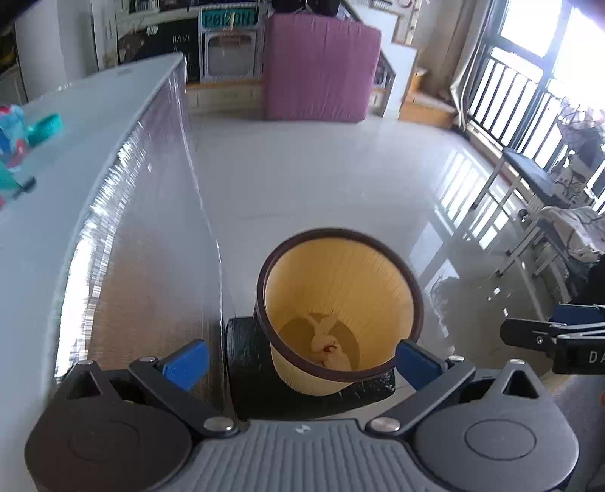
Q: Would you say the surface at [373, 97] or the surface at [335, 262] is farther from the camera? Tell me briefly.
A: The surface at [373, 97] is the more distant one.
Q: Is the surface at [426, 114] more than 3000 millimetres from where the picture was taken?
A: no
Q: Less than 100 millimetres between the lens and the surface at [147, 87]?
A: no
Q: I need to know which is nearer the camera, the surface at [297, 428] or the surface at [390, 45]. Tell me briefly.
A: It's the surface at [297, 428].
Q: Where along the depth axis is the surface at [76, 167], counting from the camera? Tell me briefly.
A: That's 136 millimetres.
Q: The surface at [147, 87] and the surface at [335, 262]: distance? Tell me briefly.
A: ~410 millimetres
